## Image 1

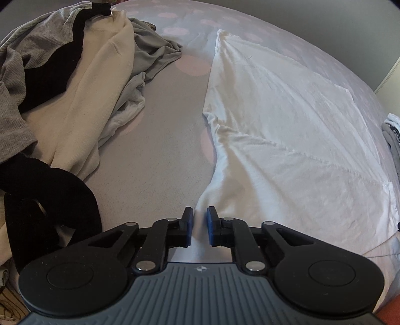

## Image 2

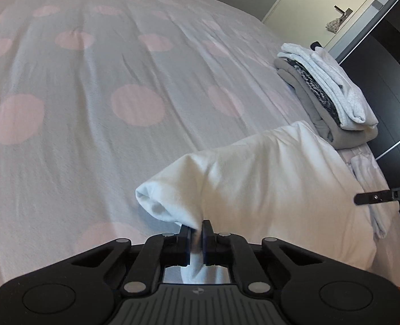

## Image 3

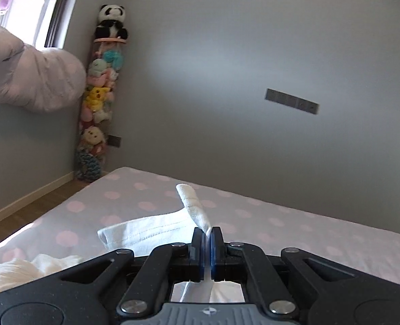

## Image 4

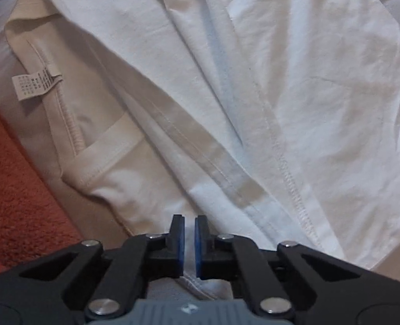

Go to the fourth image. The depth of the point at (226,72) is 20.8 cm.
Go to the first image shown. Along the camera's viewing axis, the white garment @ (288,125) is 28.2 cm out.
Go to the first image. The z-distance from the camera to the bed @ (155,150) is 20.8 cm.
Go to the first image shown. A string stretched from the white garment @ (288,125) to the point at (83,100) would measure 29.6 cm.
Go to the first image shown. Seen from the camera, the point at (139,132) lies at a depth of 21.6 cm.
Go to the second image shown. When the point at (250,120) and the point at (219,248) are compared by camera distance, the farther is the point at (250,120).
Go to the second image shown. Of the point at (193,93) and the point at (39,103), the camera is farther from the point at (193,93).
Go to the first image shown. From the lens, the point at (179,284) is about 5.2 cm away.
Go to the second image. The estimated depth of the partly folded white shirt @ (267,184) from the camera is 22.2 cm.
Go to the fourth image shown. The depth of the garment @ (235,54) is 21.1 cm.
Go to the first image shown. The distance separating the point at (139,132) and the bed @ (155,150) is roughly 3.4 cm.
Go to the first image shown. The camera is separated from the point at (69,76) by 17.1 cm.
